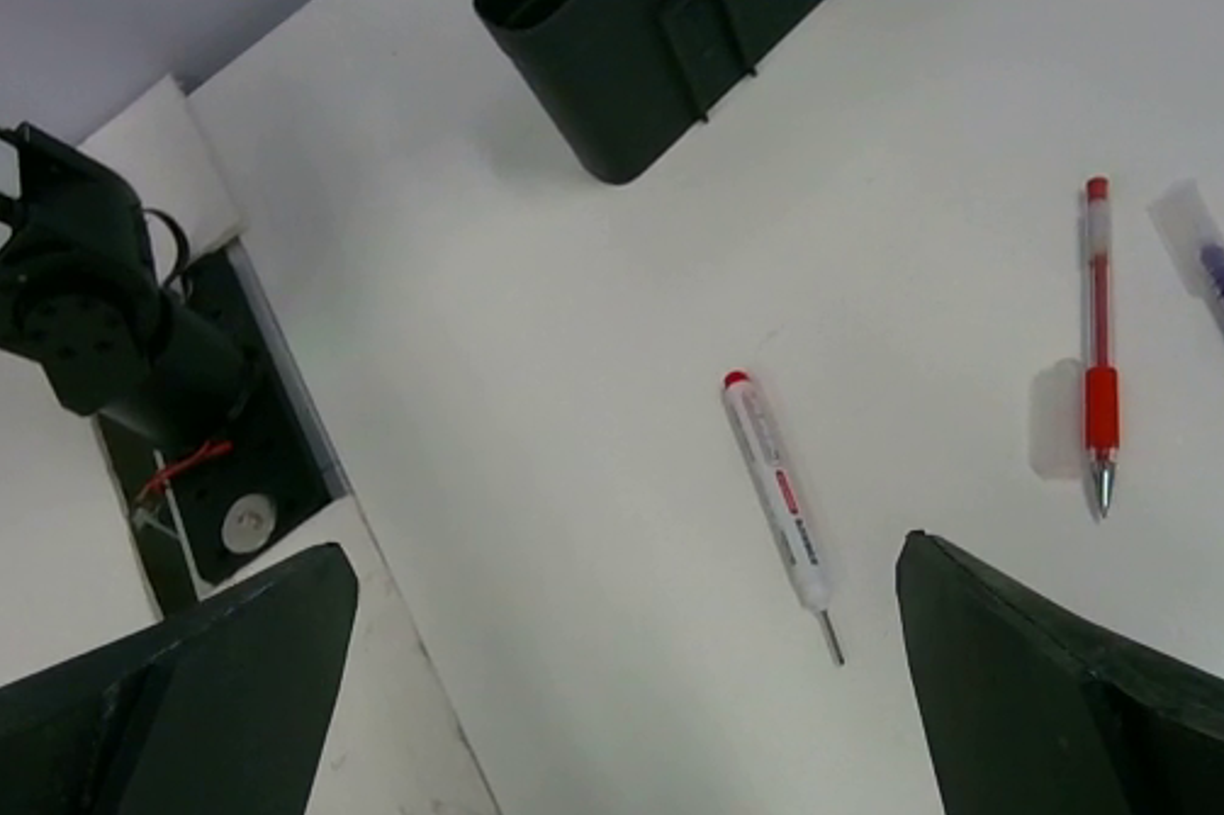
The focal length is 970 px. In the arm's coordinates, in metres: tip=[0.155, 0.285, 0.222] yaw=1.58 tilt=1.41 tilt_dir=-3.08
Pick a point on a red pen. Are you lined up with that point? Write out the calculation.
Red pen: pixel (1103, 429)
Spot straight below the gripper: (852, 785)
Gap right in the picture: about 0.099 m
Gap up in the picture: about 0.106 m
Picture right, in the arm's axes = (cos(yaw), sin(yaw)) = (cos(1.58), sin(1.58)) = (-0.009, 1.000)
Picture up, in the arm's axes = (-sin(yaw), cos(yaw)) = (-1.000, -0.009)
Move = gap right * picture right + gap up * picture up = 0.099 * (-0.009, 1.000) + 0.106 * (-1.000, -0.009) = (-0.107, 0.098) m
Goal = tip + move = (0.155, 0.285) + (-0.107, 0.098) = (0.048, 0.383) m
Distance to move = sqrt((-0.107)^2 + 0.098^2) = 0.145 m
Lined up (within 0.02 m)? 0.145 >= 0.02, so no
